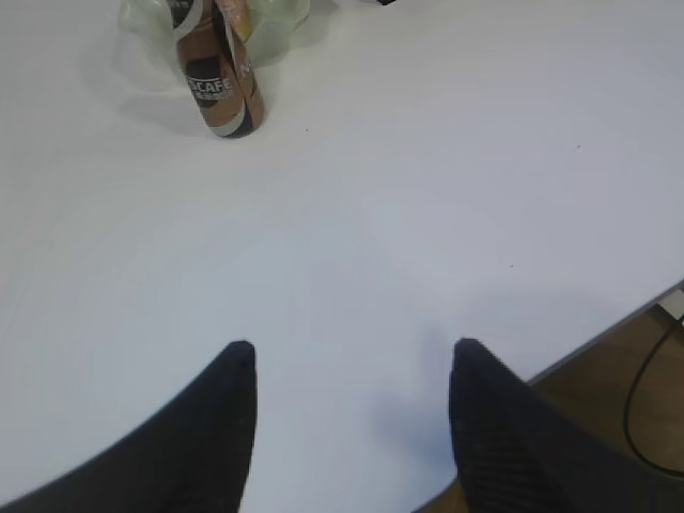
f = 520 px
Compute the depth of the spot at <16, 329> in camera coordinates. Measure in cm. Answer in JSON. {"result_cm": 39.4}
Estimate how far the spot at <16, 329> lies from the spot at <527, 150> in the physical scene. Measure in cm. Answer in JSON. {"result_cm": 42.1}
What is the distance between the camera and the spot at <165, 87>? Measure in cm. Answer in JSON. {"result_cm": 55.2}
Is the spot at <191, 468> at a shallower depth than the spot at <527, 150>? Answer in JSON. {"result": true}
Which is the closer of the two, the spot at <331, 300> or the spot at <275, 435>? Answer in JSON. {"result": "spot at <275, 435>"}
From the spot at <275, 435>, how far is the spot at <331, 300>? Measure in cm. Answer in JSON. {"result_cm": 9.7}
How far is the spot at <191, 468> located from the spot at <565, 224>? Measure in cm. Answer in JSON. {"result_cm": 36.4}
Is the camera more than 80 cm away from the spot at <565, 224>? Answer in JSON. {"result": false}
